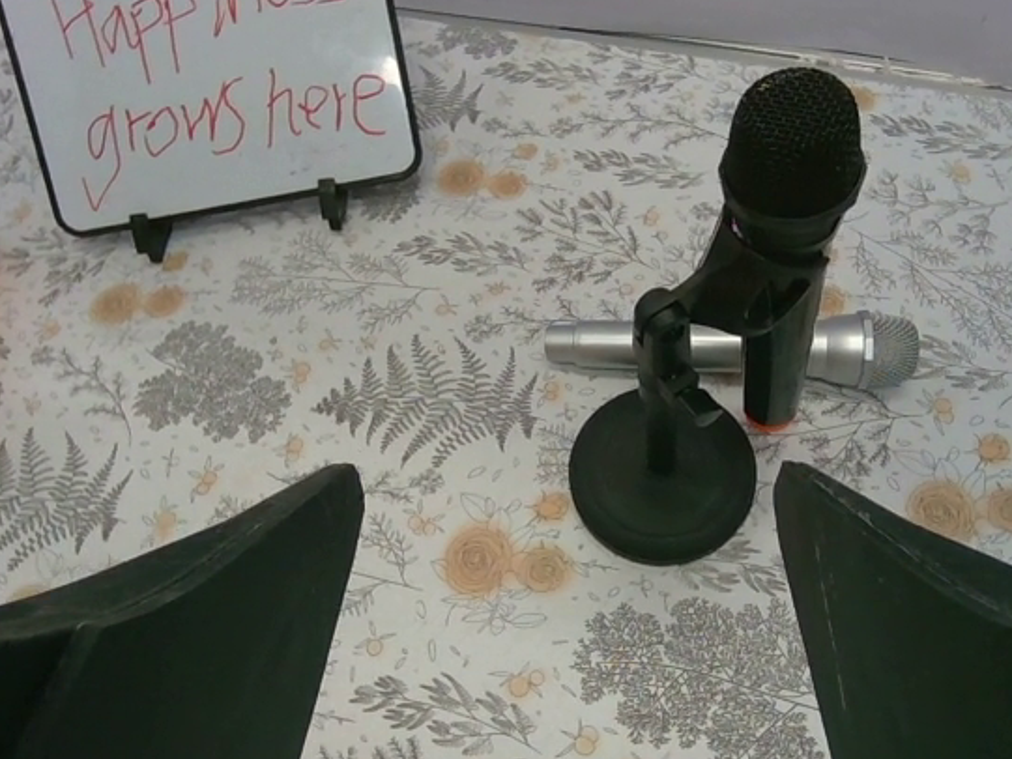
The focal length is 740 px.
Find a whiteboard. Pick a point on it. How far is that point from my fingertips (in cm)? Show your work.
Where the fingertips would meet: at (568, 478), depth ~ 14.9 cm
Whiteboard: at (206, 68), depth ~ 55.8 cm
Ahead = object depth - fingertip depth = 55.8 - 14.9 = 40.9 cm
Right of the fingertips ~ -28.1 cm
Down from the fingertips ~ -26.1 cm
Distance = sqrt(ahead**2 + right**2 + down**2) = sqrt(40.9**2 + (-28.1)**2 + (-26.1)**2) = 56.1 cm
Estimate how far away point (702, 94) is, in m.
0.615
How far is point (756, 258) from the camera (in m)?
0.277
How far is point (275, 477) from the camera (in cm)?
48.8
